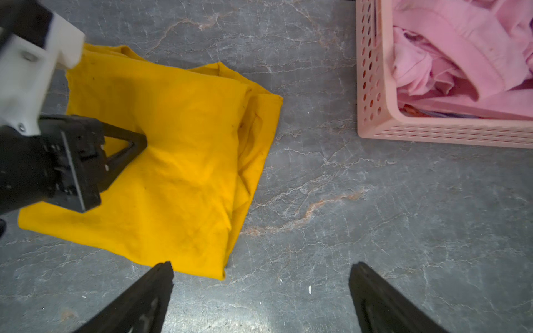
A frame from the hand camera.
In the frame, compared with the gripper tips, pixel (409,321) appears lower.
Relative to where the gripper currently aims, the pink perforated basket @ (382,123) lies 12.3 centimeters to the right and 3.9 centimeters up.
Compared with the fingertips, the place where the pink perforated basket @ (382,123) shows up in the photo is higher.
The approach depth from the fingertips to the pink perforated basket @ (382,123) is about 13.0 centimeters.
